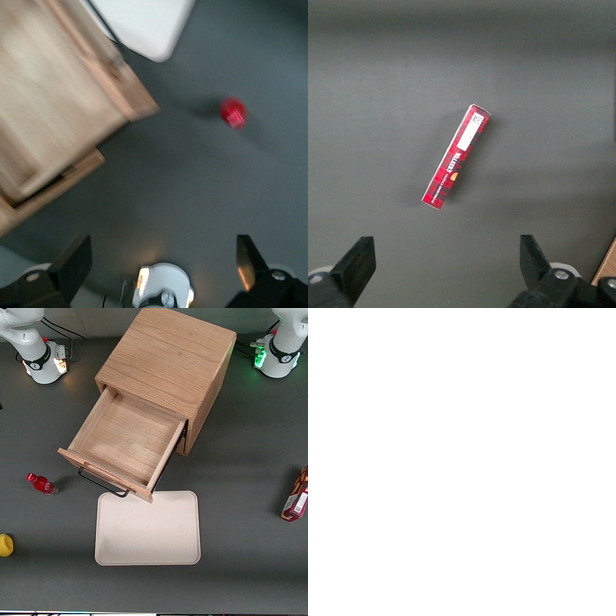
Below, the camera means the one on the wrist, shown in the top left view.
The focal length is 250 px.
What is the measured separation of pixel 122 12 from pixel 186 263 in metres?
0.733

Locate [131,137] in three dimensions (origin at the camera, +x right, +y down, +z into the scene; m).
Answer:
(-0.062, -0.047, 0.696)

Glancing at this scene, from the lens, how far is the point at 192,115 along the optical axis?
642 millimetres

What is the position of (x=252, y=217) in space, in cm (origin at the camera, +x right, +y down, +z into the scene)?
(27.9, 18.1, 67.7)

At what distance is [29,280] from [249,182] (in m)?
0.631

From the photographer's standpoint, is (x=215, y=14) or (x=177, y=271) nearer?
(x=215, y=14)

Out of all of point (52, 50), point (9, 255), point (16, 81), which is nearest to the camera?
point (52, 50)

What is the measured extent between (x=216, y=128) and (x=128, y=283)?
59.6cm

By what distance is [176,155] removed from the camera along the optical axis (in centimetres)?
68.3

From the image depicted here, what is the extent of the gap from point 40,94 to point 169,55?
0.328 metres

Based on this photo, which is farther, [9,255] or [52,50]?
[9,255]

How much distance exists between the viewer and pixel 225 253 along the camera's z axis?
0.732 metres

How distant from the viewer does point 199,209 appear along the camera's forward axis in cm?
71.2

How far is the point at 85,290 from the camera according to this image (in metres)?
0.873

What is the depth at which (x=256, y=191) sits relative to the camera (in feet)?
2.138

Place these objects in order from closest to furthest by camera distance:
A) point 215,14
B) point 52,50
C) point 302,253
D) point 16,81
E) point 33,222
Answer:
point 52,50, point 16,81, point 215,14, point 302,253, point 33,222

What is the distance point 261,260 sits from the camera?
10.6 cm

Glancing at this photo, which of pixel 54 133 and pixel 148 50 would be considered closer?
pixel 54 133

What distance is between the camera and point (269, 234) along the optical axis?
26.64 inches

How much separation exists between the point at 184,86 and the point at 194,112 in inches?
2.77

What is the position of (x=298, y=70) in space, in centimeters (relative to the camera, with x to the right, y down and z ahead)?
(33.8, -19.6, 54.6)

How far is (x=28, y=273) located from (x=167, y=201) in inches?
25.07

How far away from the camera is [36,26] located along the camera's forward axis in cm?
39.7
